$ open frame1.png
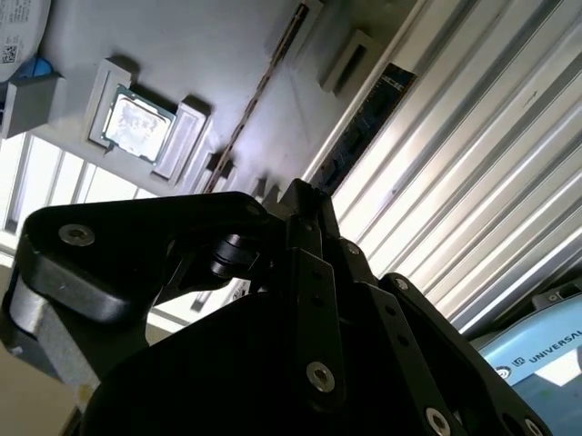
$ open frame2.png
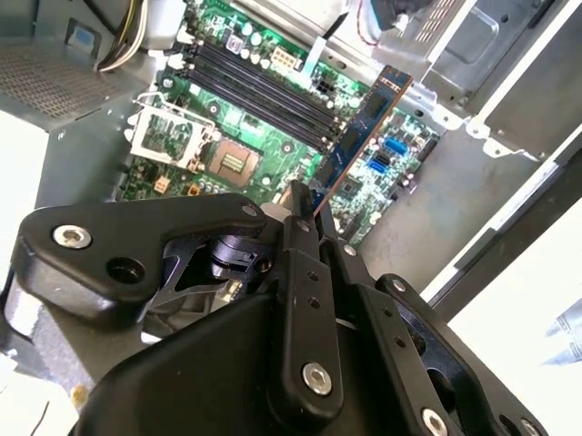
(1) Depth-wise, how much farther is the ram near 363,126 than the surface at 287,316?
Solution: 6.3 centimeters
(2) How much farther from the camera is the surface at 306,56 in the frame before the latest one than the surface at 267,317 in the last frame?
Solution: 12.9 centimeters
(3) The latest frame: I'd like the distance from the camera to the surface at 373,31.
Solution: 29.9 centimeters
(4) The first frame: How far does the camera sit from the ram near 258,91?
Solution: 21.9 centimeters
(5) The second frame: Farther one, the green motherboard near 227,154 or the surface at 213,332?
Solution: the green motherboard near 227,154
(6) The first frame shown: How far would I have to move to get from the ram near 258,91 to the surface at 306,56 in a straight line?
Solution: 3.5 centimeters
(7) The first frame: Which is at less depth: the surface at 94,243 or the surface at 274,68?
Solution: the surface at 94,243
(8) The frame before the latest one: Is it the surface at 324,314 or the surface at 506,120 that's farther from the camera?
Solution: the surface at 506,120
